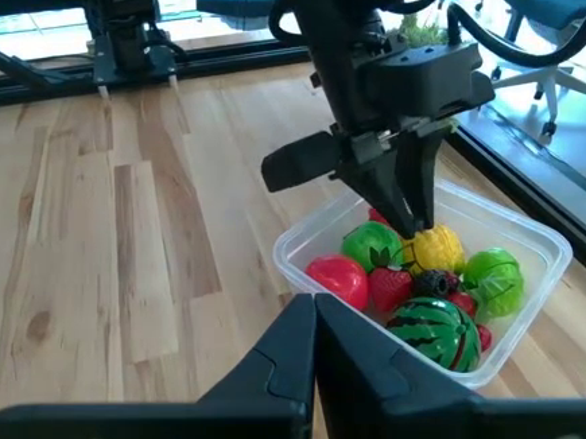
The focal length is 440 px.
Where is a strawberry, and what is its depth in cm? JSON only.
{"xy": [389, 282], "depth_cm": 33.4}
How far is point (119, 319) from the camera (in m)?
0.364
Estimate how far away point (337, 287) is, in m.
0.332
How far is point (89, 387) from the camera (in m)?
0.320
